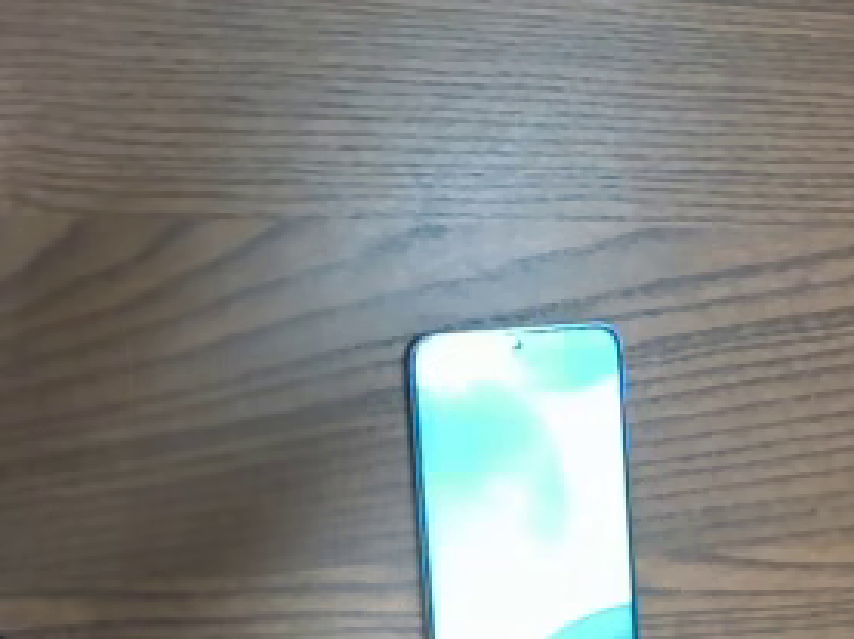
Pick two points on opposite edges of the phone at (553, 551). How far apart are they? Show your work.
Real span ≈ 7.3 cm
Edge pixels: (424, 559), (631, 547)
Span in pixels = √((631 − 424)² + (559 − 547)²) = 207 px
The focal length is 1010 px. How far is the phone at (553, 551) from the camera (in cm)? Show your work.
Depth = focal length × real span ÷ span in pixels = 1010 × 7.3 ÷ 207 = 35.6 cm
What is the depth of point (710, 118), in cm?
36.9
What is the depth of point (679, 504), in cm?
37.2
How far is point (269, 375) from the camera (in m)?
0.338
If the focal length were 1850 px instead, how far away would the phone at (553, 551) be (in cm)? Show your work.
Depth = focal length × real span ÷ span in pixels = 1850 × 7.3 ÷ 207 = 65.2 cm
